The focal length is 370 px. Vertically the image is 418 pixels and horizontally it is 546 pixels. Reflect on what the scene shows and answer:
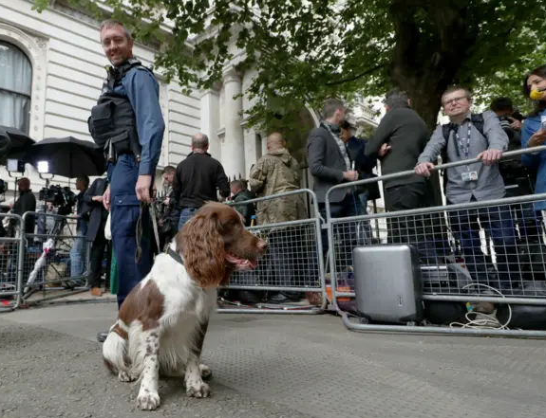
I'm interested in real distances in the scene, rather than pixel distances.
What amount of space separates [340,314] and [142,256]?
7.09ft

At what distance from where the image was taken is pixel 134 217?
2863 mm

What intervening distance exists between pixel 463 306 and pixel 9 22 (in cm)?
1454

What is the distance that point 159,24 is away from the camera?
25.8 feet

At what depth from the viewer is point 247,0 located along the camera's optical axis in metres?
7.06

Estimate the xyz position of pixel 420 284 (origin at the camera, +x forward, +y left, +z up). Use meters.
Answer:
(3.27, -1.32, -0.68)

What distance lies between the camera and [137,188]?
264 cm

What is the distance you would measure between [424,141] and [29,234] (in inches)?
237

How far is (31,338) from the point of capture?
331 centimetres

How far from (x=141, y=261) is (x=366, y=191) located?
10.3 ft

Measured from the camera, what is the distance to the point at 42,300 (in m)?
6.04

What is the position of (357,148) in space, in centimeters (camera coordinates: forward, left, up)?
(541, -124, 89)

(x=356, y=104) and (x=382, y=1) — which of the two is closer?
(x=382, y=1)

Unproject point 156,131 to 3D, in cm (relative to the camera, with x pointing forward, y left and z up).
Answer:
(278, 87, 58)

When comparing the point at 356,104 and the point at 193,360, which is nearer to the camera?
the point at 193,360

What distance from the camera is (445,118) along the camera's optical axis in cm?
2277

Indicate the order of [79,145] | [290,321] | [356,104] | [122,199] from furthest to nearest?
1. [356,104]
2. [79,145]
3. [290,321]
4. [122,199]

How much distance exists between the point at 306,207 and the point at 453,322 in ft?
9.29

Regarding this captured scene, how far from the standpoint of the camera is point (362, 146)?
214 inches

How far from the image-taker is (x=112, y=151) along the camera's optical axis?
292 centimetres

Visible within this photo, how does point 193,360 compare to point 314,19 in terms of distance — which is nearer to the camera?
point 193,360

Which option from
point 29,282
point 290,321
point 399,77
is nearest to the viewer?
point 290,321

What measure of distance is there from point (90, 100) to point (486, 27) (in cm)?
1201
